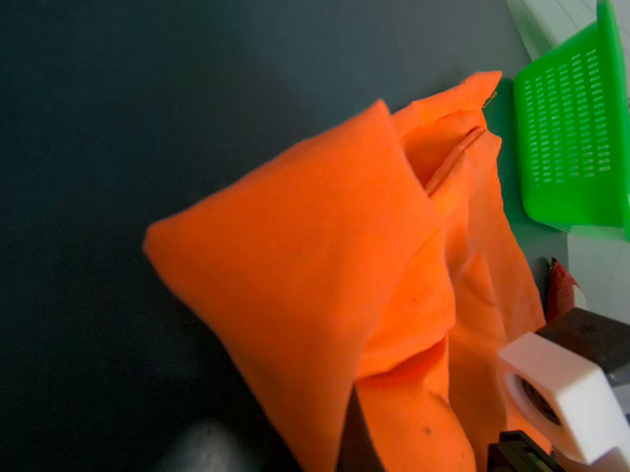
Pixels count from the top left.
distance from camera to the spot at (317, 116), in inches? Around 5.0 in
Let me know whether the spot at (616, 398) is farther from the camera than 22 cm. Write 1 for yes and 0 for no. 0
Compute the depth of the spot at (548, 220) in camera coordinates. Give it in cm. Around 31.1 cm
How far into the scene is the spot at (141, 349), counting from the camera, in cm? Around 8.3 cm
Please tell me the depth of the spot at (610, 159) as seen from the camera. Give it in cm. Around 25.2 cm
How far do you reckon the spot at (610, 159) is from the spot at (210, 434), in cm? Around 39.4 cm
